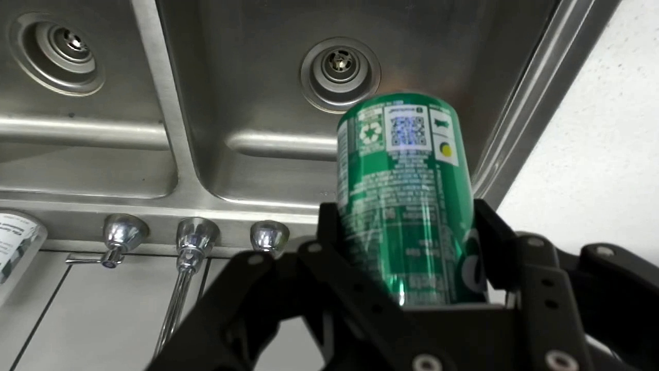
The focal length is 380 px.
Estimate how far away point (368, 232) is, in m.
0.136
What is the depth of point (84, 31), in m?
0.481
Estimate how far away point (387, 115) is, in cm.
15.0
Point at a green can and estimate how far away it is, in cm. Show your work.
Location: (406, 170)
Opposite edges: (338, 202), (472, 197)
Apparent size = √((472 − 338)² + (202 − 197)²) = 134 px
True size ≈ 5.2 cm
Depth = focal length × true size / apparent size = 380 × 5.2 / 134 = 14.7 cm
